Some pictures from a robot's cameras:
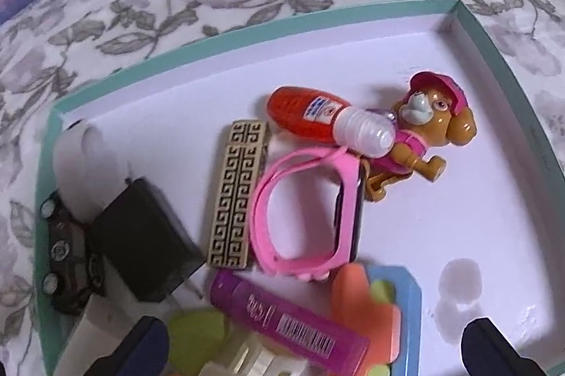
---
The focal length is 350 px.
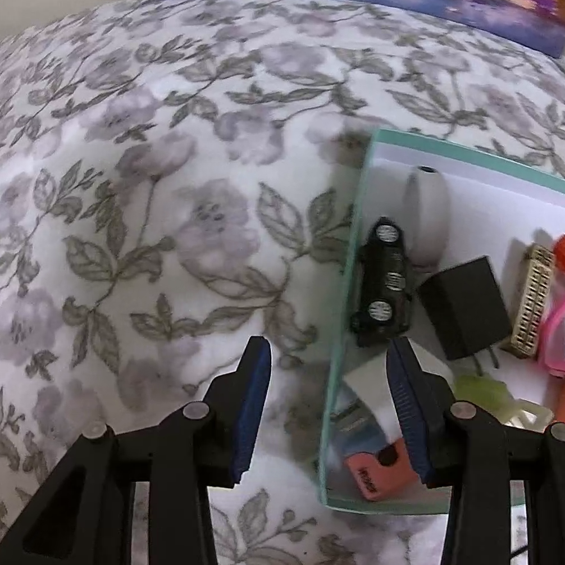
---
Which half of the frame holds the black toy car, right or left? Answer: Right.
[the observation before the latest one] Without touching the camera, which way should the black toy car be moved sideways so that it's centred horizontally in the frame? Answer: Right.
